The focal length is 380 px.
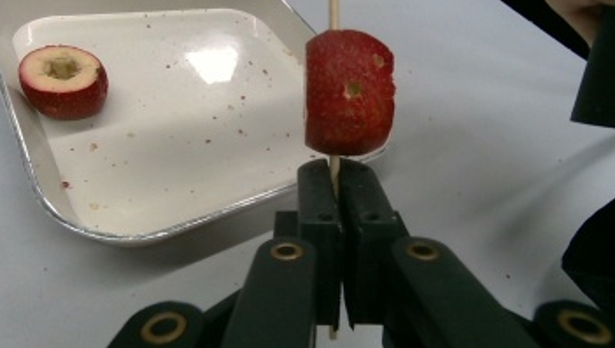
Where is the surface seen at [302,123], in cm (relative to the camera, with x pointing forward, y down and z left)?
(18.7, -2.5, 0.3)

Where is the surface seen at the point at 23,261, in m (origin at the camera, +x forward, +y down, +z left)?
(0.112, 0.027, 0.087)

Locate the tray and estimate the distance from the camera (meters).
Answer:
[27, 161], 0.112 meters

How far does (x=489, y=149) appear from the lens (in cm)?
23.2

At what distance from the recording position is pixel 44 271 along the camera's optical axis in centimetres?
11.2

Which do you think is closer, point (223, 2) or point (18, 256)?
point (18, 256)

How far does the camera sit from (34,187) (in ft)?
0.35

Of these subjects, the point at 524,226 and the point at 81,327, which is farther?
the point at 524,226

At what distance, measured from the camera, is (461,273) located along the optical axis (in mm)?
63

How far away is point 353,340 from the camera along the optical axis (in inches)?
5.01

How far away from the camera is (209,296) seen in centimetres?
12.4

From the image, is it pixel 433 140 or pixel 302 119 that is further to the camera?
pixel 433 140

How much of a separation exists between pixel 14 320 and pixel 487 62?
0.34m

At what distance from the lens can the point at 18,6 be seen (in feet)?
0.54

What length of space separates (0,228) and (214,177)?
0.233 feet

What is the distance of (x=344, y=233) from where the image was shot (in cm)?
8.2

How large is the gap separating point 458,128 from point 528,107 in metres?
0.09

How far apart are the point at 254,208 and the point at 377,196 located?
7.7cm
